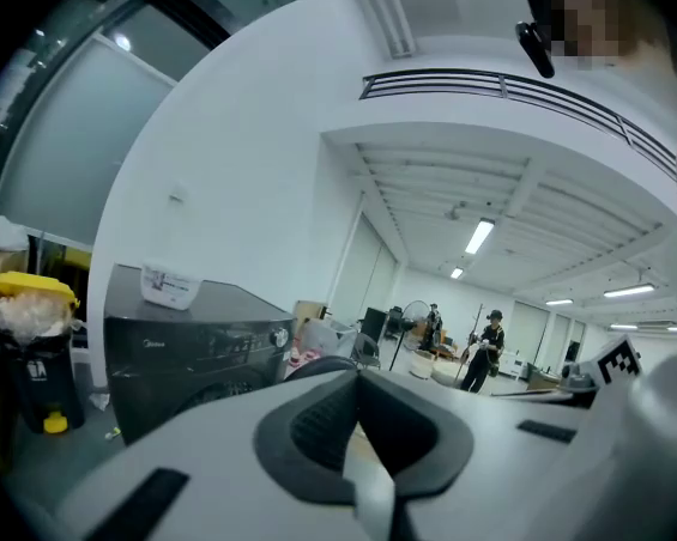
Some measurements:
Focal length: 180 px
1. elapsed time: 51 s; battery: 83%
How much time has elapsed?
51 seconds have elapsed.
2. Camera-to-machine at (200, 351) range in meters? Just the number.
0.35
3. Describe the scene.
A wide-angle view shows a large white indoor space with a dark front-loading appliance on the left and a black bin with a yellow lid beside it. People in dark clothes and hats stand in the background near a fan on a stand, under bright strip lights. A black gripper fills the lower foreground, and a railing runs along an upper level.
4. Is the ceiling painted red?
No, it's white.
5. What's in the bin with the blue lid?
The bin's lid is yellow, not blue, and a pale, crumpled plastic bag shows at its top.
